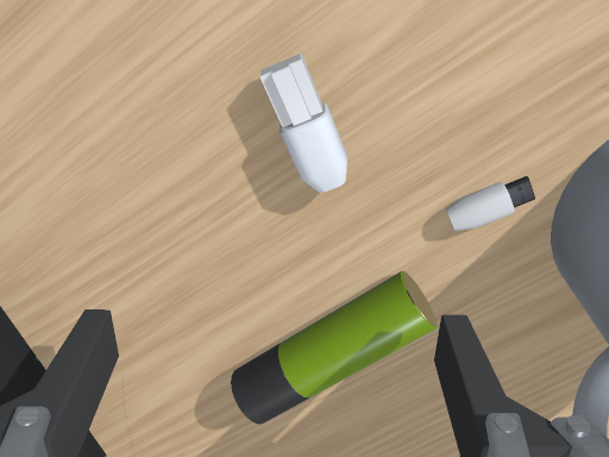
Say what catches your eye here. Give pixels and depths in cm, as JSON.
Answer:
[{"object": "battery", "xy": [333, 349], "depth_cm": 18.4}, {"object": "plug", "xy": [306, 124], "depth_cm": 15.2}]

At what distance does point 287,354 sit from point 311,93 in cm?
8.6

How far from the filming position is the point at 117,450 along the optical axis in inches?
9.25

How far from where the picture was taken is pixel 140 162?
0.173 metres

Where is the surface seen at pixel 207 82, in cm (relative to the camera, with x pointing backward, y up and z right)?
(-16.1, 4.0, -2.7)

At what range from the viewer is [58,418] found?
12.5 centimetres

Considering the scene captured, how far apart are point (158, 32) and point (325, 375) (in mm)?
113

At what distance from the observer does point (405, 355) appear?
8.28 inches

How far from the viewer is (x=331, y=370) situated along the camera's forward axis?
0.610 feet

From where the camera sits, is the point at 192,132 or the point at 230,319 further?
the point at 230,319

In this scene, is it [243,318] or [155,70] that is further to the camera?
[243,318]

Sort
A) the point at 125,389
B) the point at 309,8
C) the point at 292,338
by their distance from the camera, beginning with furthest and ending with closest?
the point at 125,389 → the point at 292,338 → the point at 309,8

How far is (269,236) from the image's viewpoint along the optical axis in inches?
7.30

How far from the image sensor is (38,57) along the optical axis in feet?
0.516

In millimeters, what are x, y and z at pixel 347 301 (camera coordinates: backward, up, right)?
(-198, -25, 15)

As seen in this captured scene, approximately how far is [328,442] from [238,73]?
5.90 inches

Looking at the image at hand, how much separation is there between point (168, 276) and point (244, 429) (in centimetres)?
7.6

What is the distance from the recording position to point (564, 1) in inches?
5.93
